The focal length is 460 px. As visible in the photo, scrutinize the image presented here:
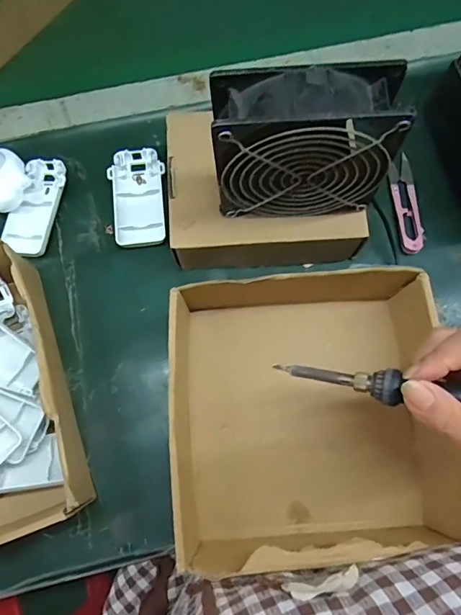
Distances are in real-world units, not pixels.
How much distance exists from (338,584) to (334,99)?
0.266m

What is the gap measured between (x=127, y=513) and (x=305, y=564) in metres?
0.149

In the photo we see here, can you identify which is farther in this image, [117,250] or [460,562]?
[117,250]

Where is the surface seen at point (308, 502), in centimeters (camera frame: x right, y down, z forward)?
(6.3, 15.7, 36.8)

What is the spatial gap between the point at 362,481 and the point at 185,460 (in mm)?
146

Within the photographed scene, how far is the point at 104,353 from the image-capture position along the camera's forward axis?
0.401 m

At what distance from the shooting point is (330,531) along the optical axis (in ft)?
1.189

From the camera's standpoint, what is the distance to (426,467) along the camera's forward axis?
1.220 feet

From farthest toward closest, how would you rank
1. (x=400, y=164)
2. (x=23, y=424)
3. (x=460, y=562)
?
(x=400, y=164) → (x=23, y=424) → (x=460, y=562)

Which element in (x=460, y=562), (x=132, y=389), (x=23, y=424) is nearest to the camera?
(x=460, y=562)

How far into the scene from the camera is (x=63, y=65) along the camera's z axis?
796mm

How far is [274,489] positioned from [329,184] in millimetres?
242

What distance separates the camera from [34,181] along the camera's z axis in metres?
0.436

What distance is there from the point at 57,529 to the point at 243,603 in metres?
0.187

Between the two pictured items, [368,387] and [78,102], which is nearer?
[368,387]

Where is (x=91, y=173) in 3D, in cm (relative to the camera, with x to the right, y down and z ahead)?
(-13.6, -13.1, 44.5)

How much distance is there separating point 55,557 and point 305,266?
1.060ft

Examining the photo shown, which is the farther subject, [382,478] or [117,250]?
[117,250]

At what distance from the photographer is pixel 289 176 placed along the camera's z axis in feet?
1.037

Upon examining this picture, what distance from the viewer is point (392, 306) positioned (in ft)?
1.313

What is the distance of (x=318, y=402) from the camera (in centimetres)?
37.6

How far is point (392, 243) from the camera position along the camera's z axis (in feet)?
1.376

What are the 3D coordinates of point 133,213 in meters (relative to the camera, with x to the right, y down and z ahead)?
(-0.090, -0.087, 0.424)
